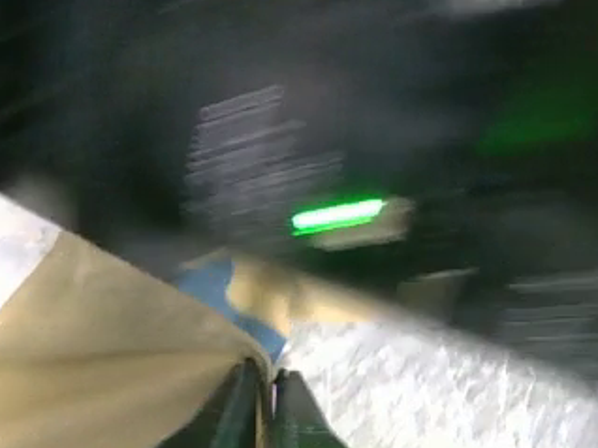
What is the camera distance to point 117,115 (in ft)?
0.405

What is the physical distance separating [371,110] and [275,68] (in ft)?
0.056

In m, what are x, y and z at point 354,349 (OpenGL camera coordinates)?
(0.030, -0.069, -0.401)

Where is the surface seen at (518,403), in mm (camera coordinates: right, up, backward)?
(145, -119, -479)

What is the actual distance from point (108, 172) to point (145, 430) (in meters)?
0.106

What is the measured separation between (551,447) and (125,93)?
0.464 meters

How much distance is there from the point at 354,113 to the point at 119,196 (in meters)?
0.044

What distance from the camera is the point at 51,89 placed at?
12.2 cm

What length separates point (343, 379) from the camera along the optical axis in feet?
1.300

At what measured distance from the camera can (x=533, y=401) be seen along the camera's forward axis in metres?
0.488

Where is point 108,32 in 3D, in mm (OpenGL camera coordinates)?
(-30, 30, -119)

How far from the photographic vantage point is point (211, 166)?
0.125m

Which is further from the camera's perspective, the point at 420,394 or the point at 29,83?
the point at 420,394

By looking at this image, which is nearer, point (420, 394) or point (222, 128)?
point (222, 128)

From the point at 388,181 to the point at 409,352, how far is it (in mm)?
322

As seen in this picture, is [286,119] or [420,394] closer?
[286,119]

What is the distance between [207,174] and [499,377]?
1.271ft

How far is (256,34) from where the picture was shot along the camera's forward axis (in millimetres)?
121

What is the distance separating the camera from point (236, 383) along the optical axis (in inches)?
5.15

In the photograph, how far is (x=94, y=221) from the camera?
135mm

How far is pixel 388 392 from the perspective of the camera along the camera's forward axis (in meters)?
0.415
